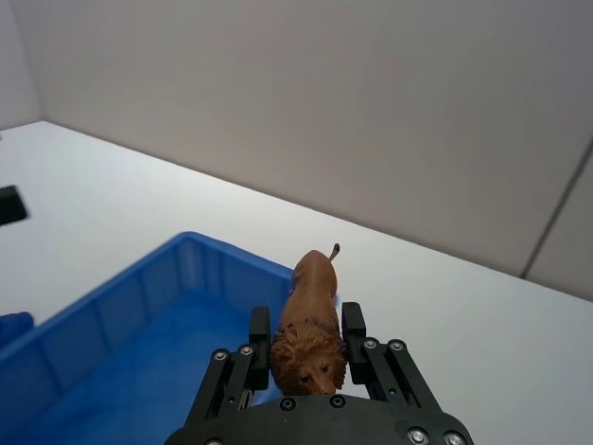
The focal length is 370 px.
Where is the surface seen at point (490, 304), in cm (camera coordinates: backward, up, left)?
(-43.6, -9.6, -22.8)

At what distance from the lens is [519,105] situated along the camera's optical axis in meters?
0.41

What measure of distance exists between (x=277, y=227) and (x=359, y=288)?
15.6 centimetres

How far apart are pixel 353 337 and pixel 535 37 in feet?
1.28

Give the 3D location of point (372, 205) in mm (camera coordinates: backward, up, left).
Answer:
(-547, 24, -111)

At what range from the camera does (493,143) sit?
1.429 ft

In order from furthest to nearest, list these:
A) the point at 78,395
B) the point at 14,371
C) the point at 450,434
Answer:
the point at 78,395 → the point at 14,371 → the point at 450,434

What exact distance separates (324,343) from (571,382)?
33.6cm

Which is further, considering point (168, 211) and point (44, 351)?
point (168, 211)

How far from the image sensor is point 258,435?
10.1cm

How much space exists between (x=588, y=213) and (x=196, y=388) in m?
0.46

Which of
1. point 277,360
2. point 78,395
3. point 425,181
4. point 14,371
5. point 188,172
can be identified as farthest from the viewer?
point 188,172

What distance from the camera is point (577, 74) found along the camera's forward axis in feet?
1.23

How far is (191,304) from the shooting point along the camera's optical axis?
1.286ft

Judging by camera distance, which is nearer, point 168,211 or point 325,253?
point 325,253

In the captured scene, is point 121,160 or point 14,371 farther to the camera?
point 121,160

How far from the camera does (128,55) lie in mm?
635

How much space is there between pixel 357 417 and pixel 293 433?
1.9 cm

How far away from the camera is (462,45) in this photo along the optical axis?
1.340 feet

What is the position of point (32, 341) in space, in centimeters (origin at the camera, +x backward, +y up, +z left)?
(-26.1, -8.4, 18.7)

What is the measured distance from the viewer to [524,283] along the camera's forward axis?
0.47 meters

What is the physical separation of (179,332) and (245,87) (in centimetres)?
36.9

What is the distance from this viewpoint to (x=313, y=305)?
0.16 metres
